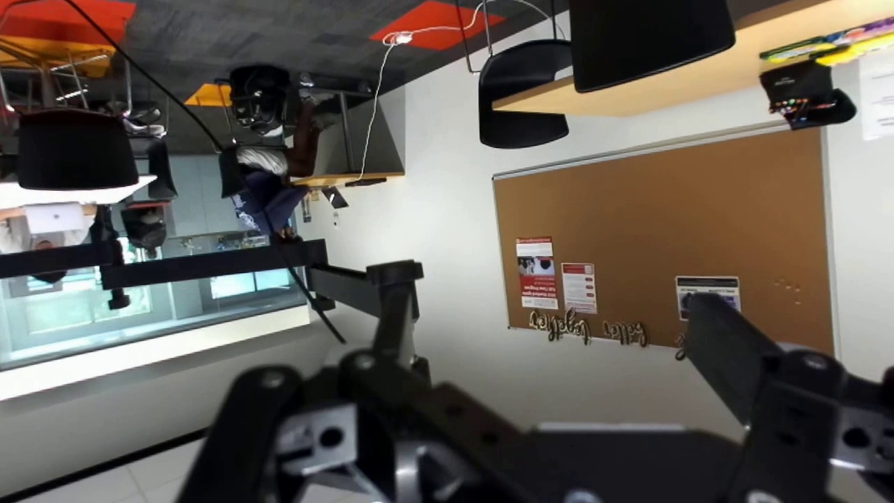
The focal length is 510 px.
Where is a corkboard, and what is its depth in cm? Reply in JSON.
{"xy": [706, 210], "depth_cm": 233.7}
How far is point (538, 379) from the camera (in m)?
3.289
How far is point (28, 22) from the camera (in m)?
2.410
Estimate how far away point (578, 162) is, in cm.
282.5
